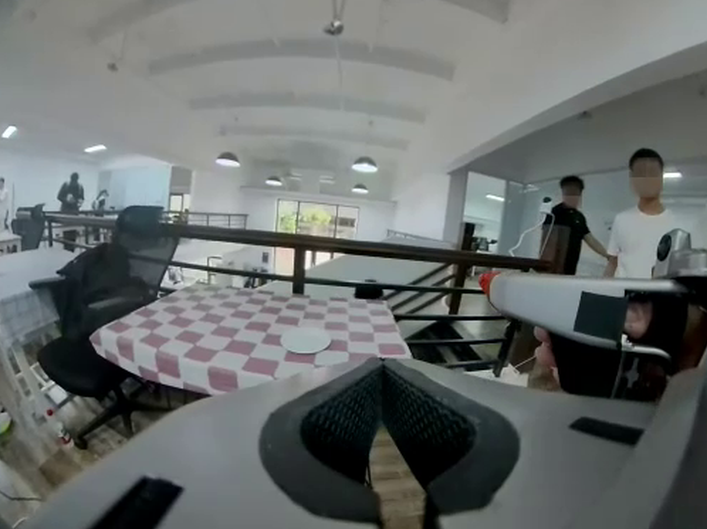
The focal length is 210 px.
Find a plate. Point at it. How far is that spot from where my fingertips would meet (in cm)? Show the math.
Where the fingertips would meet: pixel (392, 352), depth ~ 11.0 cm
Plate: pixel (307, 341), depth ~ 61.5 cm
Ahead = object depth - fingertip depth = 61.5 - 11.0 = 50.5 cm
Right of the fingertips ~ -22.5 cm
Down from the fingertips ~ 21.3 cm
Straight-line distance = sqrt(ahead**2 + right**2 + down**2) = sqrt(50.5**2 + (-22.5)**2 + 21.3**2) = 59.2 cm
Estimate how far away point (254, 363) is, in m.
0.466
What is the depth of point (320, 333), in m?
0.663
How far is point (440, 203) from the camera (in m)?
3.793
